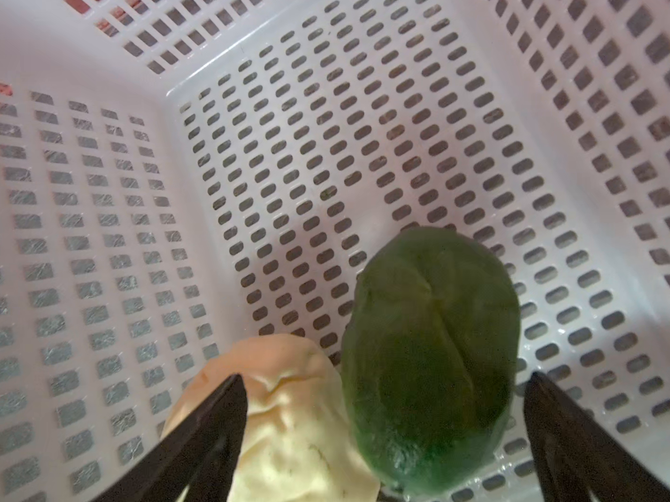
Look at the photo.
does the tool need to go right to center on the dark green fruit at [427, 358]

yes

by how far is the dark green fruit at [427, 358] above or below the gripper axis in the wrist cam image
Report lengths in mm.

9 up

